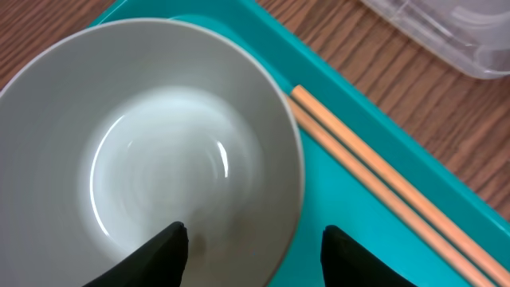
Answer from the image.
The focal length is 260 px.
Should the hand be moved left or right to match up with the bowl @ [149, 135]?
I'm going with left.

How big is the gap between the gripper tips and the teal tray @ [340, 204]?
My estimate: 6.2 centimetres.

Report the distance the bowl @ [149, 135] lies ahead of the fingertips along the gripper's heading.
Roughly 5.0 centimetres.

camera image wise should i go up or down to be aiming at the bowl @ [149, 135]
Shift up, then it points at the bowl @ [149, 135].

